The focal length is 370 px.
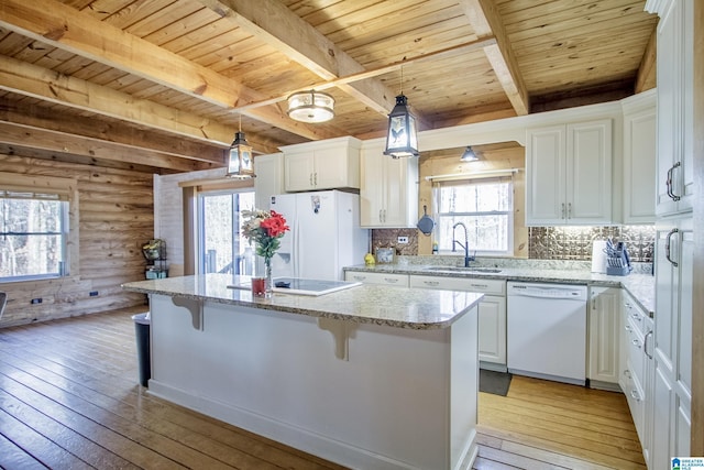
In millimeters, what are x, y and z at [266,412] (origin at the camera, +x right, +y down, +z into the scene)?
(-551, 1144, 2406)

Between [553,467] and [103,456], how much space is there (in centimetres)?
255

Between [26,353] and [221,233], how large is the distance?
3002 mm

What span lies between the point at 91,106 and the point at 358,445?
345cm

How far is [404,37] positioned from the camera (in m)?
2.50

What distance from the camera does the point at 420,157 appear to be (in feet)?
14.3

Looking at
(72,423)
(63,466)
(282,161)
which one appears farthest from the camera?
(282,161)

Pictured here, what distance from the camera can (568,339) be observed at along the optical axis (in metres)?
3.05

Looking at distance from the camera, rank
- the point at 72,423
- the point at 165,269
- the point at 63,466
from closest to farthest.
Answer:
the point at 63,466
the point at 72,423
the point at 165,269

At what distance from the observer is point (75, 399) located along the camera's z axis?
9.52 ft

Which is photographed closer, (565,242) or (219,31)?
(219,31)

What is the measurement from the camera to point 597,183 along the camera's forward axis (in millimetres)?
3205

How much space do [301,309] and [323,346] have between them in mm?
350

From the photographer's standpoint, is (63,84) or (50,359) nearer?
(63,84)

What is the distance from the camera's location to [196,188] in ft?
21.2

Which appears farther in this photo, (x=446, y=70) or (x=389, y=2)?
(x=446, y=70)

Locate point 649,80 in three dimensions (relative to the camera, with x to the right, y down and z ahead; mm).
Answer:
(2162, -1119, 2707)

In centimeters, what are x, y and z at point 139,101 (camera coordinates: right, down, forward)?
(-207, -129, 362)

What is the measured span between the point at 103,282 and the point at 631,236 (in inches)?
286

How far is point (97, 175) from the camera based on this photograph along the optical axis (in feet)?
19.9

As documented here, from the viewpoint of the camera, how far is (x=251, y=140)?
4910mm

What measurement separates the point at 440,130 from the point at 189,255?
486 cm

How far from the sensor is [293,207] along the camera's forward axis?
4.28 metres
